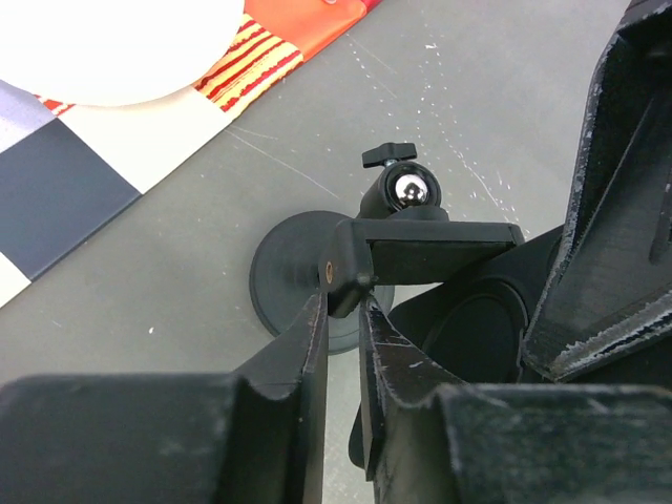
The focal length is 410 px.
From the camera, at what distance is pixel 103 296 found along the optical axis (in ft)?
0.923

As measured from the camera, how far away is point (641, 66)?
9.4 centimetres

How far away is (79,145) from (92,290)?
0.364 feet

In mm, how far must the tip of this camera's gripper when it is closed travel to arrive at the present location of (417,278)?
31

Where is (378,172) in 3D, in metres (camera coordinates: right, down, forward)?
(0.033, -0.070, 0.360)

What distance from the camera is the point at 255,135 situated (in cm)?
34.1

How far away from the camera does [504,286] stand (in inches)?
5.15

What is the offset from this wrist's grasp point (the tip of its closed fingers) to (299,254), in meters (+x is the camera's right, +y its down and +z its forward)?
(-0.032, -0.018, 0.160)

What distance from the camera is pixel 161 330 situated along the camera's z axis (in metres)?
0.285

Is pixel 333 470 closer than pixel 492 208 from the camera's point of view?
Yes

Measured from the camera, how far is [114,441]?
1.24 inches

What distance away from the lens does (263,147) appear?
34.0 cm

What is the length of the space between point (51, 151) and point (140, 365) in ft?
0.558

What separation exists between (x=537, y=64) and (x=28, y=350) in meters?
0.530

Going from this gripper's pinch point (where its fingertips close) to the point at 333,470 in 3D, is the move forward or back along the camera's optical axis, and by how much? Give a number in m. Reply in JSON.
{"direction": "forward", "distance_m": 0.139}

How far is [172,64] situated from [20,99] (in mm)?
114

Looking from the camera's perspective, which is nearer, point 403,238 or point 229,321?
point 403,238

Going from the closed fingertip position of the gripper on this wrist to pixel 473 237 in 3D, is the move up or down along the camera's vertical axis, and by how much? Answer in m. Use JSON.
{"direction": "up", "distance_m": 0.025}

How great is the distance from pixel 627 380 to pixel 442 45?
0.417 metres

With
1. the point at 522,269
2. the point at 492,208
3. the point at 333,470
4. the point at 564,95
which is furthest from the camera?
the point at 564,95

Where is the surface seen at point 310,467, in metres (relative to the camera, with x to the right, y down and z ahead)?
(-0.006, 0.039, 0.074)

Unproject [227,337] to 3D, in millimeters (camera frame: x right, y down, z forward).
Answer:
(-82, 61, 294)

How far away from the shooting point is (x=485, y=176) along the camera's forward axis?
38.8 cm

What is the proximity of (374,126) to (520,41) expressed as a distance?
0.220 metres

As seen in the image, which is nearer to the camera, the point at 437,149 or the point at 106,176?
the point at 106,176

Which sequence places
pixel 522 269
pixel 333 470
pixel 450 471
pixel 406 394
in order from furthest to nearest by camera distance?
pixel 333 470, pixel 522 269, pixel 406 394, pixel 450 471

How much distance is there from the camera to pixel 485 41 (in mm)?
436
